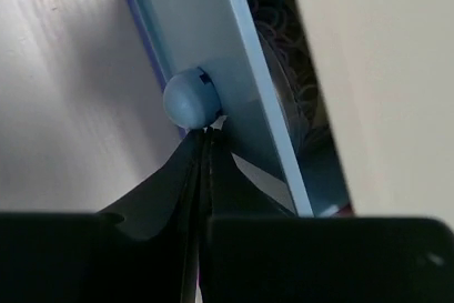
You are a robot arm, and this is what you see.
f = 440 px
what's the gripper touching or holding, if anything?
its fingertips are at the round blue knob on the drawer front.
From the camera, how far is the knob located at <191, 97>?
0.140 meters.
Tell me how wide the knob located at <191, 97> is.
0.018 meters.
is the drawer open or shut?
open
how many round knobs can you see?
just one
